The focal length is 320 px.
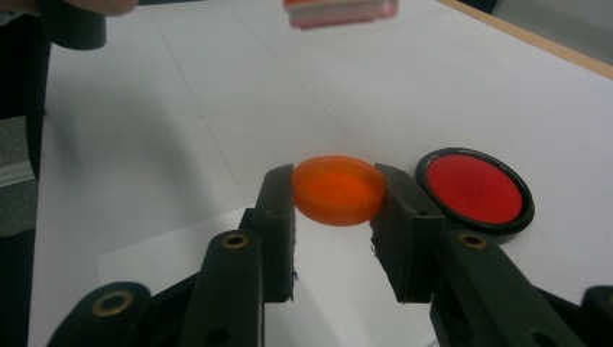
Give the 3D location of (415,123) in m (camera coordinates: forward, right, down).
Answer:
(0.249, 0.087, -0.039)

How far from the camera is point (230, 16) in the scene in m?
0.371

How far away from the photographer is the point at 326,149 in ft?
0.728

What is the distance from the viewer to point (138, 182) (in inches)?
7.59

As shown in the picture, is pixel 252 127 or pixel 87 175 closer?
pixel 87 175

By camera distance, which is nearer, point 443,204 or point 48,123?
point 443,204

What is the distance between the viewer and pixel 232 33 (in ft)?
1.117

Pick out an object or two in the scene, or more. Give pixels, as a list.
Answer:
- orange disc [339, 190]

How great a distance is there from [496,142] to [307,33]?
0.228 m

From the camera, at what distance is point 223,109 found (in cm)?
24.9

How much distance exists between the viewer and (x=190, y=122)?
236 millimetres

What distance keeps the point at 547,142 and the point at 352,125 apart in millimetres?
153

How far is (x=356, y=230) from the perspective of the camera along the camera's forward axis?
6.95 inches

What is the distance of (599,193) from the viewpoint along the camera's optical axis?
20.7 cm

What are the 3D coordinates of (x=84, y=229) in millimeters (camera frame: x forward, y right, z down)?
(169, -120, 30)

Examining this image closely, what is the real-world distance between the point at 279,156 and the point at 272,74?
10.9 centimetres

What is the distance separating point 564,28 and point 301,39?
4.712 ft
